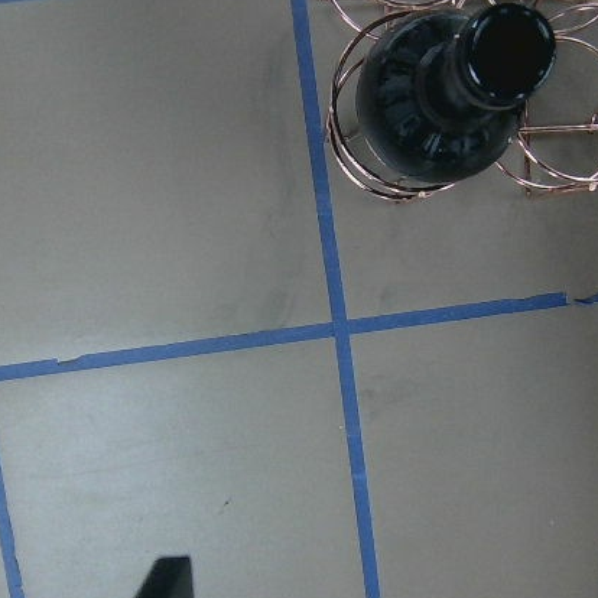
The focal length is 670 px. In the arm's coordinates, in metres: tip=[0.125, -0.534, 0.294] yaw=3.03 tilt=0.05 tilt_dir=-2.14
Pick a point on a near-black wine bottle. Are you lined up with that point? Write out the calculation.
Near-black wine bottle: at (449, 77)
Going straight down, the gripper lands at: (352, 384)
Gap right in the image ~ 0.025 m
Gap up in the image ~ 0.132 m
Image right, in the arm's axes = (cos(yaw), sin(yaw)) = (cos(3.03), sin(3.03)) = (-0.994, 0.111)
Image up, in the arm's axes = (-sin(yaw), cos(yaw)) = (-0.111, -0.994)
Move = gap right * image right + gap up * image up = 0.025 * (-0.994, 0.111) + 0.132 * (-0.111, -0.994) = (-0.040, -0.128) m
Goal = tip + move = (0.125, -0.534) + (-0.040, -0.128) = (0.085, -0.662) m
Length of the move = sqrt((-0.040)**2 + (-0.128)**2) = 0.134 m
Lined up (within 0.02 m)? 0.134 >= 0.02, so no
